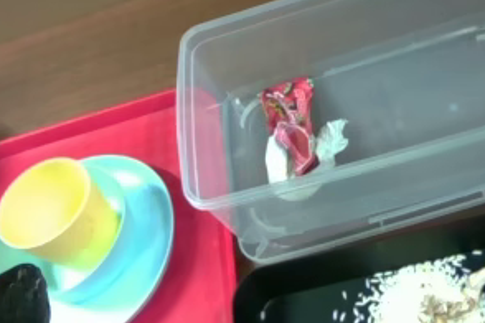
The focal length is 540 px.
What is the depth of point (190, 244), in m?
0.46
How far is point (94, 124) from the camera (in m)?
0.56
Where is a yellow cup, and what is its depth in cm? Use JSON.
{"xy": [56, 218], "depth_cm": 41.0}
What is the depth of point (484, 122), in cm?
46.1
